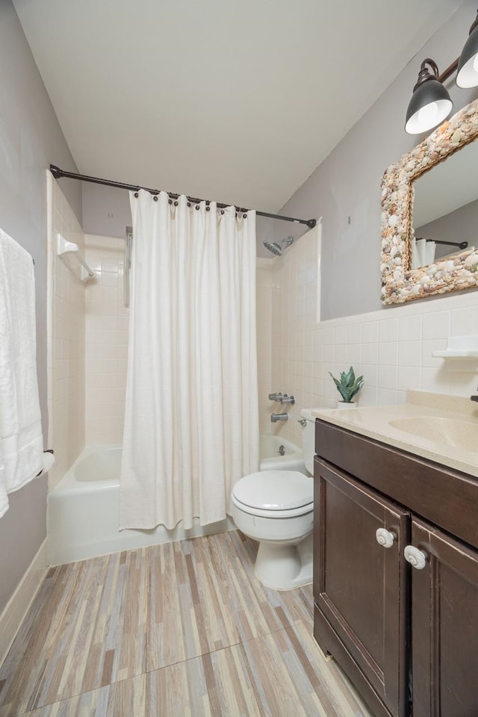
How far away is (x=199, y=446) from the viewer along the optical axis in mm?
1644

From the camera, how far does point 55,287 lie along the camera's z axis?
151 cm

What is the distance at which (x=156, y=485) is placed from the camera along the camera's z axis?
1570mm

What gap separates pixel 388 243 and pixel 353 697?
1.67 m

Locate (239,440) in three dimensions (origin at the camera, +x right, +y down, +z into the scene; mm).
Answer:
(2, 508, 1724)

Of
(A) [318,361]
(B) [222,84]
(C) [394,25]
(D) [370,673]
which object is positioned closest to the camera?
(D) [370,673]

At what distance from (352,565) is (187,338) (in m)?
1.28

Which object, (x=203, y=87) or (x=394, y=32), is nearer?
(x=394, y=32)

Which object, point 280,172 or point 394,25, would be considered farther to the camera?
point 280,172

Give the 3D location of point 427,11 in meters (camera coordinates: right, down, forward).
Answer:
(0.69, -1.28, 1.02)

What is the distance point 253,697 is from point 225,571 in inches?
21.0

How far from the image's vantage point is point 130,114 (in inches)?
57.9

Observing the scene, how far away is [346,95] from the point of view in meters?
1.35

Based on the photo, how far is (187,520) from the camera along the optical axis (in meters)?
1.61

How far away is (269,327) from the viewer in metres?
2.62

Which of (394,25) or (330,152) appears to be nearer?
(394,25)

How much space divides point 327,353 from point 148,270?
1.18 m

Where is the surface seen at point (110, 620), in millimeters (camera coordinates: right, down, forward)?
(-522, 1067, 1132)

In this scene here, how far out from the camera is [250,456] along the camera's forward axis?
5.78 ft

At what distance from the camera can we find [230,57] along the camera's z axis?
1190 mm

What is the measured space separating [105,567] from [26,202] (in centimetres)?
178

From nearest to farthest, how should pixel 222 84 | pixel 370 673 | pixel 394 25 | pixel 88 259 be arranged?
1. pixel 370 673
2. pixel 394 25
3. pixel 222 84
4. pixel 88 259

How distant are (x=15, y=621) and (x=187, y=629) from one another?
662mm
